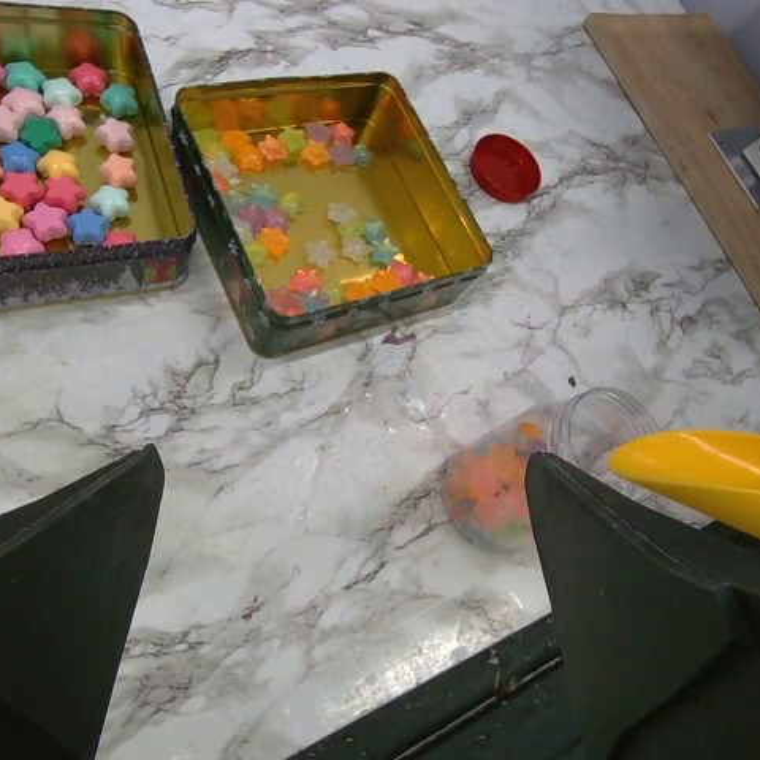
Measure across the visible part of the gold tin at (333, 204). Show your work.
Physical span ≈ 18.2 cm
Edge pixels: (296, 78), (370, 326)
Span in pixels = √((370 - 296)² + (326 - 78)²) = 259 px
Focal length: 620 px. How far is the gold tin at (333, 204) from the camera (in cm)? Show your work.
Distance from the camera = focal length × physical span / span in pixels = 620 × 18.2 / 259 = 43.6 cm
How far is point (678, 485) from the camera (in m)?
0.254
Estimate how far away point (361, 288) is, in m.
0.432
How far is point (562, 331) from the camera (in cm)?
49.7
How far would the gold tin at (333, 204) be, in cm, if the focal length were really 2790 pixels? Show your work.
Distance from the camera = focal length × physical span / span in pixels = 2790 × 18.2 / 259 = 196.1 cm
